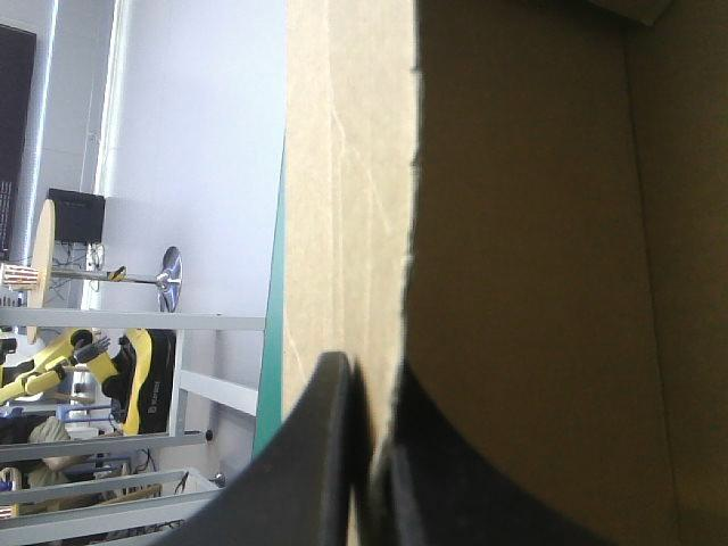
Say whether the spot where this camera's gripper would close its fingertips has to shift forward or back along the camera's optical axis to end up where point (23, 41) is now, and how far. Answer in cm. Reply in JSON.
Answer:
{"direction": "forward", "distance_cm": 347.2}

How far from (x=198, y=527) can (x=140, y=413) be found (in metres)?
2.310

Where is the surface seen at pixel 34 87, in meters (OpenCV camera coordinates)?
(-2.073, -1.009, 3.629)

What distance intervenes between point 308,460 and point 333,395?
1.9 centimetres

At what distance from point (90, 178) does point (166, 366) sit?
211.5 cm

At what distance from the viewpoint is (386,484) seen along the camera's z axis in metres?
0.079

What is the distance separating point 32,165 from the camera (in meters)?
3.613

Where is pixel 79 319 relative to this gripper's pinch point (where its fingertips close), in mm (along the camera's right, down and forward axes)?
(-669, 146, 1230)

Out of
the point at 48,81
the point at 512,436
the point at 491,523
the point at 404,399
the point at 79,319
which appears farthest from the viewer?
the point at 48,81

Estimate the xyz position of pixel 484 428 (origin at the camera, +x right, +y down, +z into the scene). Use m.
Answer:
(0.035, 0.052, 0.160)

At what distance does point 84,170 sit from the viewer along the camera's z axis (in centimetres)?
376.9

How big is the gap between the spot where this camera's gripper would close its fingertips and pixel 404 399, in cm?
2.8

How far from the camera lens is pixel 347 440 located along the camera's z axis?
0.087m

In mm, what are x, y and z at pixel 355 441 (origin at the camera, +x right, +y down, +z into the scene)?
(-1, 33, 95)

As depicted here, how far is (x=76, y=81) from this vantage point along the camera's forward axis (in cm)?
374.7

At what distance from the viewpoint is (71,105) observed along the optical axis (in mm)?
3729

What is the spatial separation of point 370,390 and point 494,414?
3.14 inches

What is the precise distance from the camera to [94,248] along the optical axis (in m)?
3.693

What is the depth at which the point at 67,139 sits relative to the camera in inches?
146.29

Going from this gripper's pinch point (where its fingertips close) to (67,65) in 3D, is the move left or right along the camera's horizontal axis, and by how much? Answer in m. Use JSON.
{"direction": "left", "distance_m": 1.909}

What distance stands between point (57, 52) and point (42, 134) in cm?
54.9

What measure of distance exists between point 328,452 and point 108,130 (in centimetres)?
420.3

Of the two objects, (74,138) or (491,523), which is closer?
(491,523)

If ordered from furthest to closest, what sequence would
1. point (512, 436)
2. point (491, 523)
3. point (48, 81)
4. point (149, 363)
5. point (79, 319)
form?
point (48, 81) > point (149, 363) > point (79, 319) > point (512, 436) > point (491, 523)

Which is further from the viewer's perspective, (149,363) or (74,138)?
(74,138)

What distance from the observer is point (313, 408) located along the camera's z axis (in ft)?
0.298

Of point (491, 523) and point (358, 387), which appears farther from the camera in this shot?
point (358, 387)
